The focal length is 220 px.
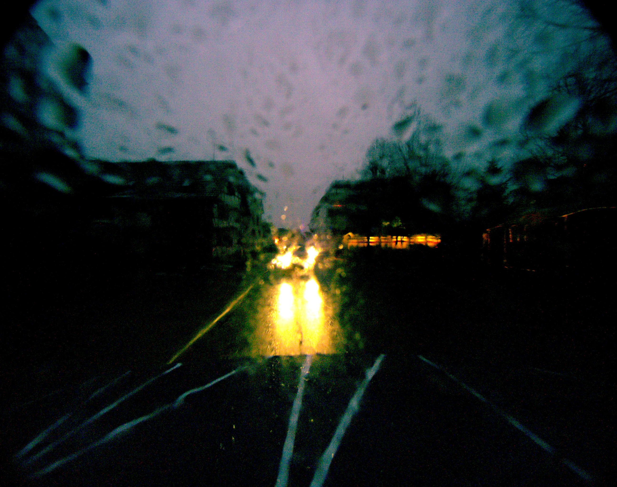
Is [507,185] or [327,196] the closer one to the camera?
[507,185]

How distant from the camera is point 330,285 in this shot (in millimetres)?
8703

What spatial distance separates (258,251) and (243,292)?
2139cm

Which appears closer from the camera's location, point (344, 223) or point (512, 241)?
point (512, 241)

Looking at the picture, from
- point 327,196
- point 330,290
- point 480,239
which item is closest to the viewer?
point 330,290

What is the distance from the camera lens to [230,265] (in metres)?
14.9

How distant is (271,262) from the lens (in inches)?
790

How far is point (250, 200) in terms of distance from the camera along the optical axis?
997 inches

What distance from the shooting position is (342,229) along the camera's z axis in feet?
134

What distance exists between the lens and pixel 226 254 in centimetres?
1845

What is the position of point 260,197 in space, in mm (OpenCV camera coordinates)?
(-6949, -6798, 30300)

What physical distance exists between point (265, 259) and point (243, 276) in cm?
1290

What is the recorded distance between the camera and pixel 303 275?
1181 cm

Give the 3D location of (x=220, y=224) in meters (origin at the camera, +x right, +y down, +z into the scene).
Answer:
(-7.12, -1.70, 17.22)

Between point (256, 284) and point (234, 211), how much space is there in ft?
43.1

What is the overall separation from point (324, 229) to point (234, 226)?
25.7 metres

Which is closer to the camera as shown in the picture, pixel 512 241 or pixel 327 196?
pixel 512 241

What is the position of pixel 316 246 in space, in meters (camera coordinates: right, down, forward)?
(1.99, 0.34, 66.50)

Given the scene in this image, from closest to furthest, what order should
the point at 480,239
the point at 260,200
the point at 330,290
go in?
the point at 330,290
the point at 480,239
the point at 260,200

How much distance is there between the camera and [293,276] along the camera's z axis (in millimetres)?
11234

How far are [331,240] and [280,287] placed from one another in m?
32.7

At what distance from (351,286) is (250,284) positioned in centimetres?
430

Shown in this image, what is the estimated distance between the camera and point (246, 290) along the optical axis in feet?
26.6
